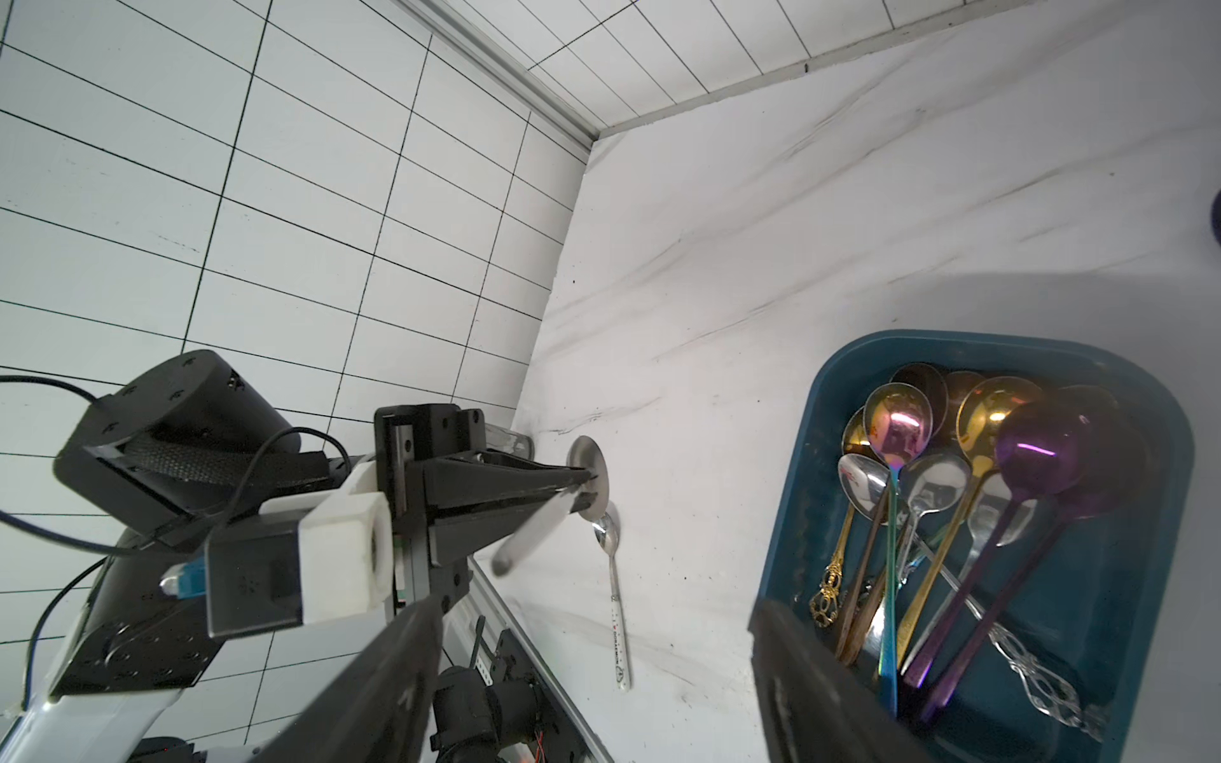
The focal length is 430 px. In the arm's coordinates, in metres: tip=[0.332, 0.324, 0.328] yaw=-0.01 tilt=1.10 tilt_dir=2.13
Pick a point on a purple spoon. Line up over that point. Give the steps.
Purple spoon: pixel (1040, 438)
Spot straight below the gripper: (923, 590)
Offset right in the picture ≈ 0.078 m
Offset up in the picture ≈ 0.076 m
Picture right, in the arm's axes = (cos(yaw), sin(yaw)) = (cos(-0.01), sin(-0.01)) = (1.000, -0.010)
Picture up, in the arm's axes = (-sin(yaw), cos(yaw)) = (0.010, 1.000)
Move = offset right · picture right + offset up · picture up = 0.078 · (1.000, -0.010) + 0.076 · (0.010, 1.000) = (0.079, 0.075) m
New position = tip + move = (0.332, 0.324) + (0.079, 0.075) = (0.411, 0.399) m
Length of the move = √(0.079² + 0.075²) = 0.109 m
Already lined up (within 0.02 m)? 0.109 ≥ 0.02, so no
